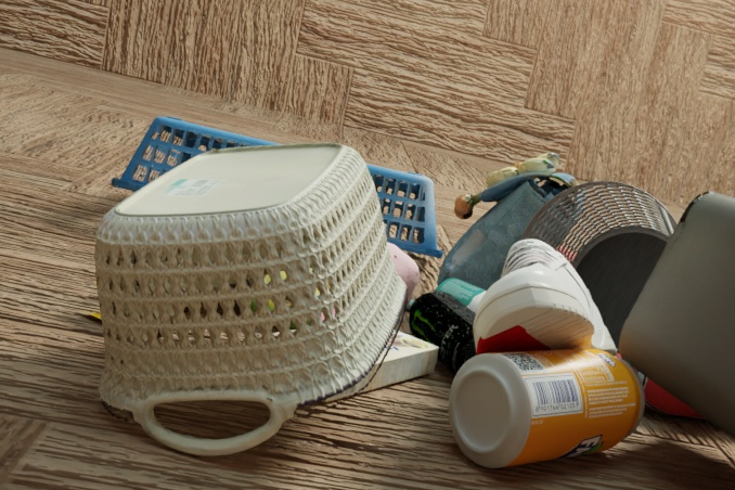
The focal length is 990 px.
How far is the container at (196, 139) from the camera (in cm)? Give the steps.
Endpoints: (135, 149), (436, 218)
Real span ≈ 36.7 cm
Span in the image = √((436 - 135)² + (218 - 149)²) = 309 px
Distance from the camera = focal length × real span / span in the image = 990 × 36.7 / 309 = 117.6 cm
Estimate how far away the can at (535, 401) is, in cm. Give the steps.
Endpoints: (449, 412), (644, 403)
Real span ≈ 14.2 cm
Span in the image = √((644 - 449)² + (412 - 403)²) = 195 px
Distance from the camera = focal length × real span / span in the image = 990 × 14.2 / 195 = 72.1 cm
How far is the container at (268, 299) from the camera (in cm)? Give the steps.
Endpoints: (241, 147), (241, 452)
Real span ≈ 20.9 cm
Span in the image = 452 - 147 = 305 px
Distance from the camera = focal length × real span / span in the image = 990 × 20.9 / 305 = 67.8 cm
